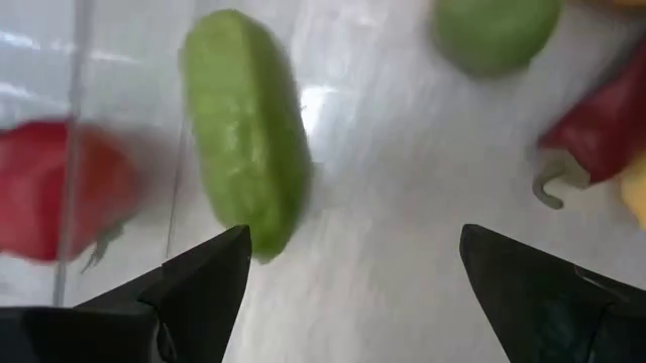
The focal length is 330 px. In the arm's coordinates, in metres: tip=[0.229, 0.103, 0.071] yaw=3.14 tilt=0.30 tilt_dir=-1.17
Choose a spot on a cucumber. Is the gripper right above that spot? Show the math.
Cucumber: pixel (245, 131)
Spot straight below the gripper: (361, 207)
Gap right in the picture ≈ -0.051 m
Gap up in the picture ≈ 0.040 m
Picture right, in the arm's axes = (cos(yaw), sin(yaw)) = (cos(3.14), sin(3.14)) = (-1.000, 0.002)
Picture up, in the arm's axes = (-sin(yaw), cos(yaw)) = (-0.002, -1.000)
Move = gap right × picture right + gap up × picture up = -0.051 × (-1.000, 0.002) + 0.040 × (-0.002, -1.000) = (0.051, -0.040) m
Goal = tip + move = (0.229, 0.103) + (0.051, -0.040) = (0.280, 0.063) m
Length of the move = √(0.051² + (-0.040)²) = 0.065 m
Lined up (within 0.02 m)? 0.065 ≥ 0.02, so no
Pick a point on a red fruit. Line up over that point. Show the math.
Red fruit: pixel (62, 192)
Spot straight below the gripper: (361, 207)
Gap right in the picture ≈ -0.136 m
Gap up in the picture ≈ 0.013 m
Picture right, in the arm's axes = (cos(yaw), sin(yaw)) = (cos(3.14), sin(3.14)) = (-1.000, 0.002)
Picture up, in the arm's axes = (-sin(yaw), cos(yaw)) = (-0.002, -1.000)
Move = gap right × picture right + gap up × picture up = -0.136 × (-1.000, 0.002) + 0.013 × (-0.002, -1.000) = (0.136, -0.013) m
Goal = tip + move = (0.229, 0.103) + (0.136, -0.013) = (0.365, 0.090) m
Length of the move = √(0.136² + (-0.013)²) = 0.137 m
Lined up to begin with (within 0.02 m)? 0.137 ≥ 0.02, so no
